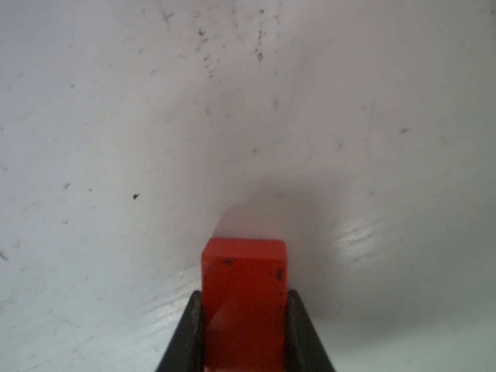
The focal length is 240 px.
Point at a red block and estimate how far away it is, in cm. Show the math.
Pixel: (244, 265)
Edges: (204, 311), (285, 311)
Size in the image = 285 - 204 = 81 px
Real size ≈ 2.8 cm
Depth = focal length * real size / size in the image = 240 * 2.8 / 81 = 8.3 cm
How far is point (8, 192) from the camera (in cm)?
10.4
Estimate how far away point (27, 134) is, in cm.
10.0
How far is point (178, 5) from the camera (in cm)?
8.8
